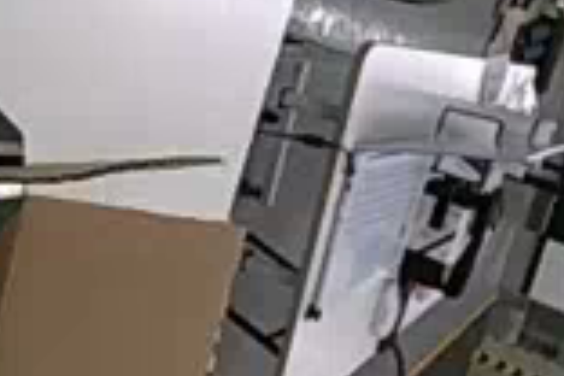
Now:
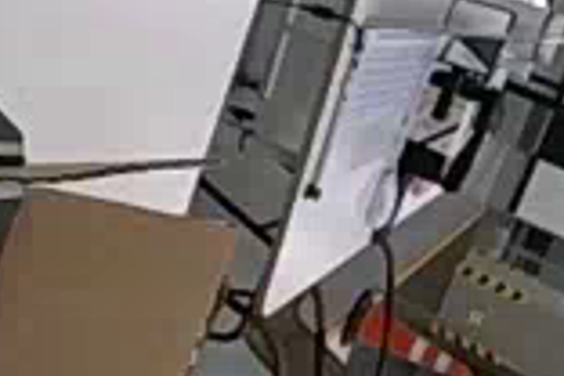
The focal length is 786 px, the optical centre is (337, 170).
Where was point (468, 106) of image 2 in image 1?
[463, 214]
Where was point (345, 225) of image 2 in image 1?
[349, 339]
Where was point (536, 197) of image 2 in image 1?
[548, 277]
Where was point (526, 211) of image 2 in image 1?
[538, 292]
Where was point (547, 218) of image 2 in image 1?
[561, 298]
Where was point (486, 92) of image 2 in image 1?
[481, 197]
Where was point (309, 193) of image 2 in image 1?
[309, 314]
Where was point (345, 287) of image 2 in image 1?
out of view
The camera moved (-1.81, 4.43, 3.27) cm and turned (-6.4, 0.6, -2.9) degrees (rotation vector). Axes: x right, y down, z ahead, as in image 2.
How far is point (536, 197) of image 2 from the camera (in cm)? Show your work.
Match in image 1: (548, 277)
Lens distortion: small
Without the rotation = (548, 277) rotated by (6.4, -0.6, 2.9) degrees = (534, 199)
Shift in x = 534 - 536 = -2 px, too small to triangulate
Depth ≈ 958.8 cm
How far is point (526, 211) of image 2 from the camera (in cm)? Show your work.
Match in image 1: (538, 292)
Lens distortion: small
Without the rotation = (538, 292) rotated by (6.4, -0.6, 2.9) degrees = (523, 213)
Shift in x = 523 - 526 = -3 px, too small to triangulate
Depth ≈ 965.5 cm
